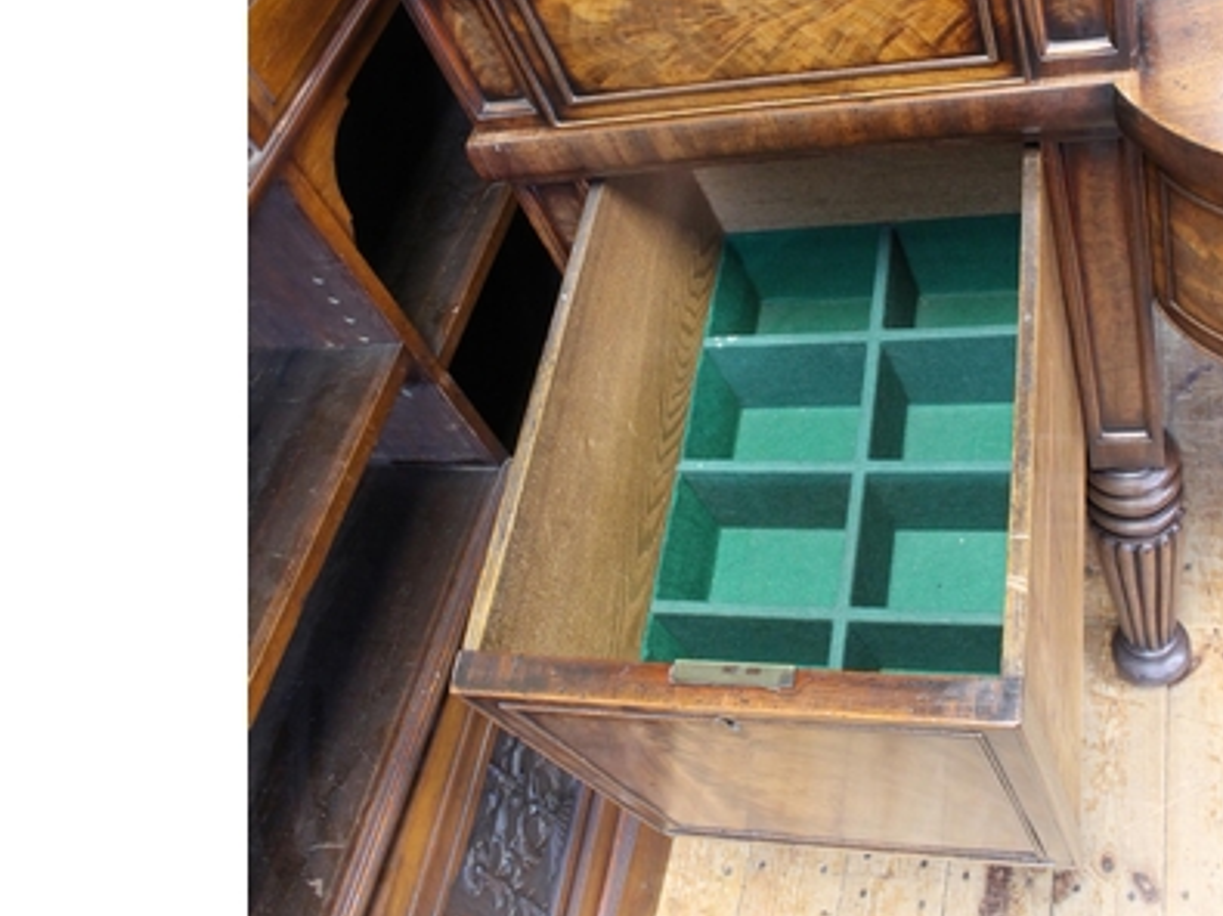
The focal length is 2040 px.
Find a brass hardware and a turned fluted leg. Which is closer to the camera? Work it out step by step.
Brass hardware: pixel (732, 676), depth ≈ 126.4 cm
Turned fluted leg: pixel (1119, 397), depth ≈ 157.3 cm
Comparison: 126.4 < 157.3
Answer: brass hardware
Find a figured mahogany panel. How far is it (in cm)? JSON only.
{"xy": [806, 781], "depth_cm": 135.7}
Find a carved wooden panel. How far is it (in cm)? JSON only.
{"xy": [772, 10], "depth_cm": 136.1}
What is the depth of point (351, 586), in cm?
164.3
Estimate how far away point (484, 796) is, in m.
1.621
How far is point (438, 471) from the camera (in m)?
1.720
